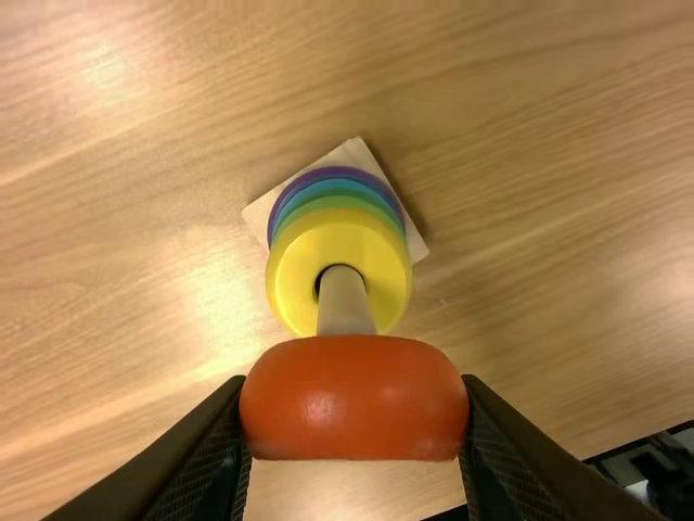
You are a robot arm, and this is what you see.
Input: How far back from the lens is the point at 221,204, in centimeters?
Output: 26.6
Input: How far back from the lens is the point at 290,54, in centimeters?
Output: 24.9
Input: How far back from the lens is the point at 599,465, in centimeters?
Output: 36.5
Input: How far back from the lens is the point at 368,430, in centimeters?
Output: 7.0
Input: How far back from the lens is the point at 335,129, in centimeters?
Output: 26.0
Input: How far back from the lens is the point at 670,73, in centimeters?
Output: 26.3
